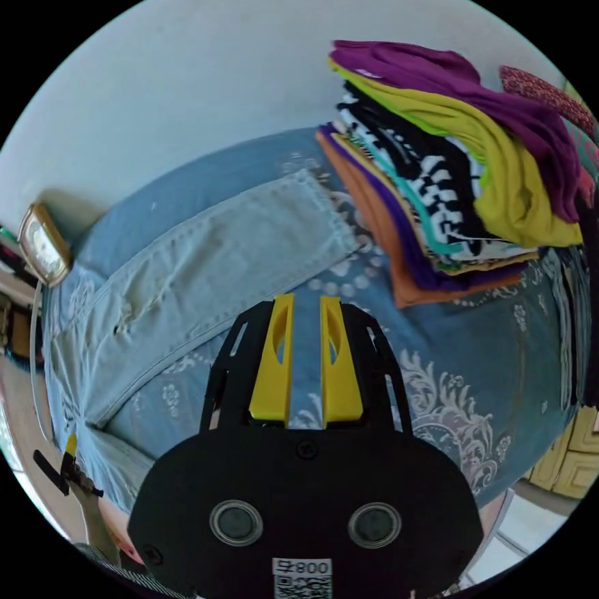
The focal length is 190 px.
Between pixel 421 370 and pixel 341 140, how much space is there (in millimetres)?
457

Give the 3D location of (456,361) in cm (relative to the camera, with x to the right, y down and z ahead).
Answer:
(28.2, 11.0, 26.1)

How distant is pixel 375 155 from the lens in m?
0.242

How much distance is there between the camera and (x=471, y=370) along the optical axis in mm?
250

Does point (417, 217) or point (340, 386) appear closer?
point (340, 386)

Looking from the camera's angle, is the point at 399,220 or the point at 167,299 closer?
the point at 399,220

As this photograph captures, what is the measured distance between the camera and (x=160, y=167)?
447mm

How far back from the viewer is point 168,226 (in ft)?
1.348

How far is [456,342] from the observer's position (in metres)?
0.269

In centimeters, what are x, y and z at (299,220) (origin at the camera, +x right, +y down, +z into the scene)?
(-0.1, -15.5, 35.9)

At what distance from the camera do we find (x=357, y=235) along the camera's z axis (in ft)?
1.111

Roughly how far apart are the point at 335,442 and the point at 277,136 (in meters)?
0.645

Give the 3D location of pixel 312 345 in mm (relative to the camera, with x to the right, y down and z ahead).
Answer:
(21, 75, 307)

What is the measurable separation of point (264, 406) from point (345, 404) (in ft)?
0.095

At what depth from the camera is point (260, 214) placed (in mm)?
375

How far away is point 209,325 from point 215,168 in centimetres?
42.7

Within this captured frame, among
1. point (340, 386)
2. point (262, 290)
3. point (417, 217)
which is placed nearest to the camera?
point (340, 386)

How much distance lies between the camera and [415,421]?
0.248 metres

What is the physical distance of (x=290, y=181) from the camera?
1.261 feet

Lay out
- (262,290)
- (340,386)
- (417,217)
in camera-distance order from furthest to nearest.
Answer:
(262,290)
(417,217)
(340,386)

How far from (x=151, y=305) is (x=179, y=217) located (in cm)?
22.7

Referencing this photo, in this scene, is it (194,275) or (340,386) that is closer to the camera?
(340,386)

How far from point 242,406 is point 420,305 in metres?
0.331
